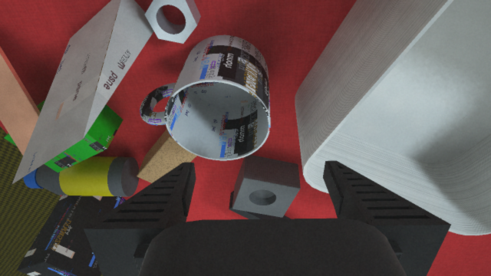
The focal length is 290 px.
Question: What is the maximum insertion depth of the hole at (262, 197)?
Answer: Around 1.0 cm

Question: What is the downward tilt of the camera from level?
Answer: Around 46 deg

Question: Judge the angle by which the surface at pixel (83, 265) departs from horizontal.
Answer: Around 90 deg

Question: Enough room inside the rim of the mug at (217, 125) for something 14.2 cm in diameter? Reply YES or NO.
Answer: NO

